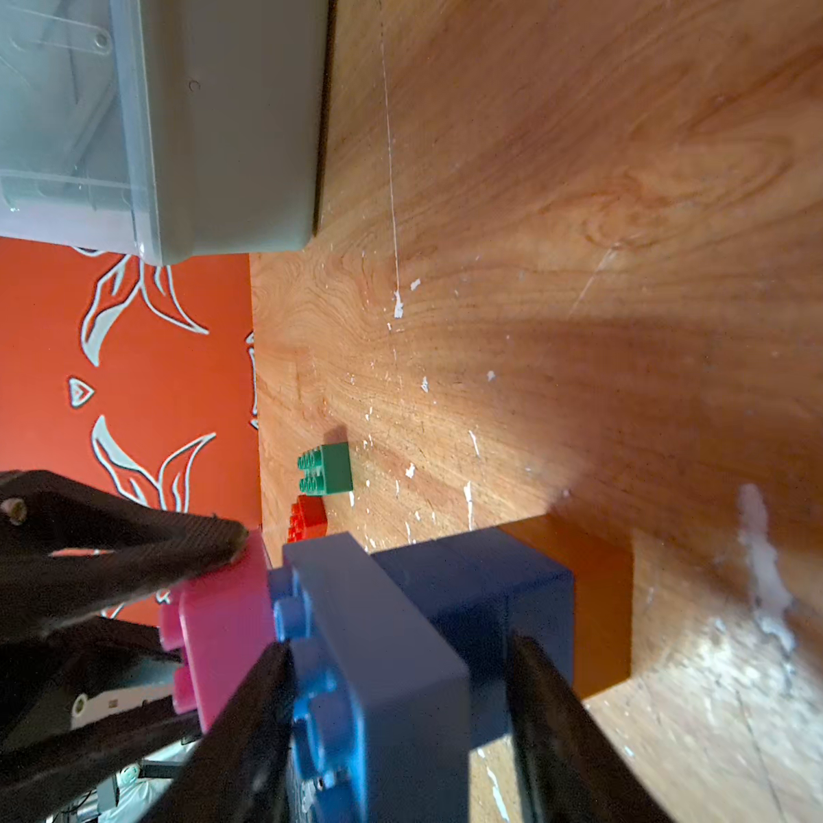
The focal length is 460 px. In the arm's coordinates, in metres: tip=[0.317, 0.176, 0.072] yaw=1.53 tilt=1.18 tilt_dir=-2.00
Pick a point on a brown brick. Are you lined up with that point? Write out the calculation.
Brown brick: pixel (601, 606)
Going straight down, the gripper lands at: (564, 616)
Error right in the picture ≈ 0.006 m
Error up in the picture ≈ 0.003 m
Picture right, in the arm's axes = (cos(yaw), sin(yaw)) = (cos(1.53), sin(1.53)) = (0.041, 0.999)
Picture up, in the arm's axes = (-sin(yaw), cos(yaw)) = (-0.999, 0.041)
Move = error right * picture right + error up * picture up = 0.006 * (0.041, 0.999) + 0.003 * (-0.999, 0.041) = (-0.003, 0.006) m
New position = tip + move = (0.317, 0.176) + (-0.003, 0.006) = (0.314, 0.182) m
Distance to move = sqrt((-0.003)^2 + 0.006^2) = 0.007 m
Lined up (within 0.02 m)? 0.007 < 0.02, so yes
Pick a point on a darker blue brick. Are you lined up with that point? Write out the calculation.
Darker blue brick: pixel (474, 592)
Going straight down, the gripper lands at: (564, 616)
Error right in the picture ≈ 0.002 m
Error up in the picture ≈ 0.012 m
Picture right, in the arm's axes = (cos(yaw), sin(yaw)) = (cos(1.53), sin(1.53)) = (0.041, 0.999)
Picture up, in the arm's axes = (-sin(yaw), cos(yaw)) = (-0.999, 0.041)
Move = error right * picture right + error up * picture up = 0.002 * (0.041, 0.999) + 0.012 * (-0.999, 0.041) = (-0.012, 0.002) m
New position = tip + move = (0.317, 0.176) + (-0.012, 0.002) = (0.305, 0.178) m
Distance to move = sqrt((-0.012)^2 + 0.002^2) = 0.012 m
Lined up (within 0.02 m)? 0.012 < 0.02, so yes
